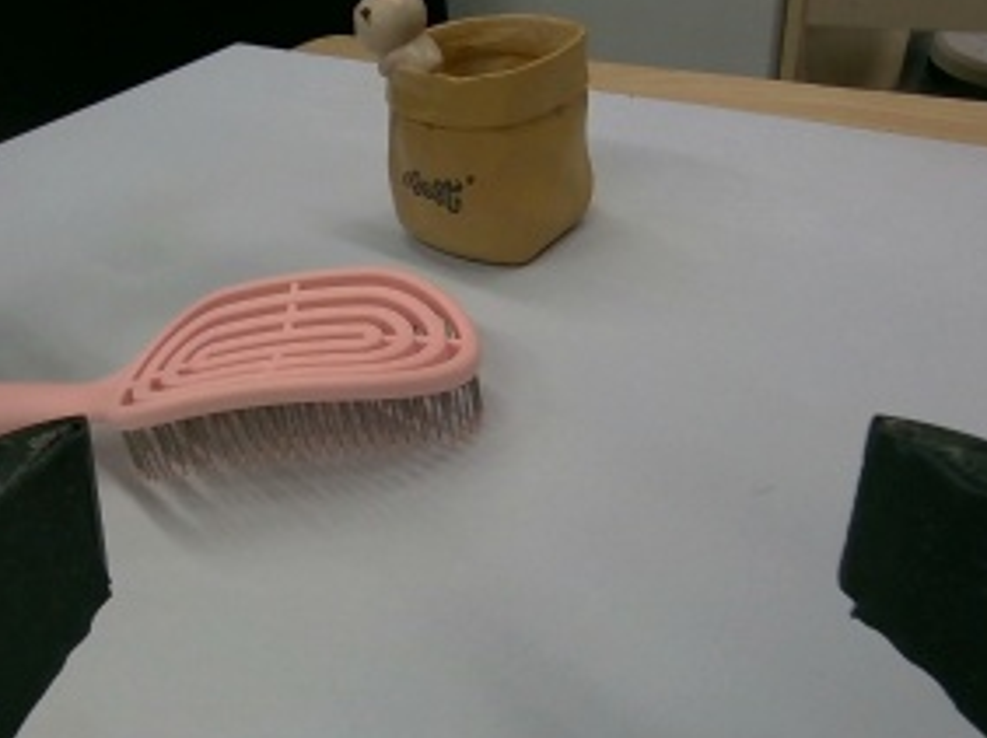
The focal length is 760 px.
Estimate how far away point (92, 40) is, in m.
1.25
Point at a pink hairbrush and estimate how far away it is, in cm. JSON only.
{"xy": [316, 365], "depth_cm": 22.1}
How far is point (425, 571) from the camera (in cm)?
19.8
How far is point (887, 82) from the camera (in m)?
1.65
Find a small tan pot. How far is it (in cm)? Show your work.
Location: (488, 134)
Endpoints: (390, 139), (586, 139)
Apparent size = 586 - 390 = 196 px
Real size ~ 7.6 cm
Depth = focal length * real size / apparent size = 760 * 7.6 / 196 = 29.5 cm
